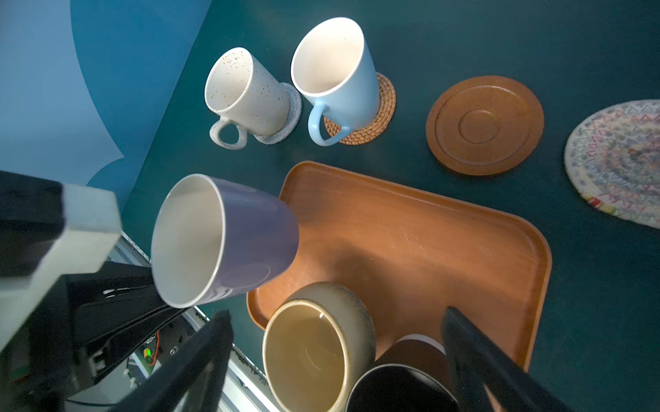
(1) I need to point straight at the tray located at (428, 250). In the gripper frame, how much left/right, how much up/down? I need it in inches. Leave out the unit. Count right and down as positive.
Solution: 4.2, 3.2
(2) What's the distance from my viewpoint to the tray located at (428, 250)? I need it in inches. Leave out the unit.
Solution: 10.0
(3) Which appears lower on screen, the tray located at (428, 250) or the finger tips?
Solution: the finger tips
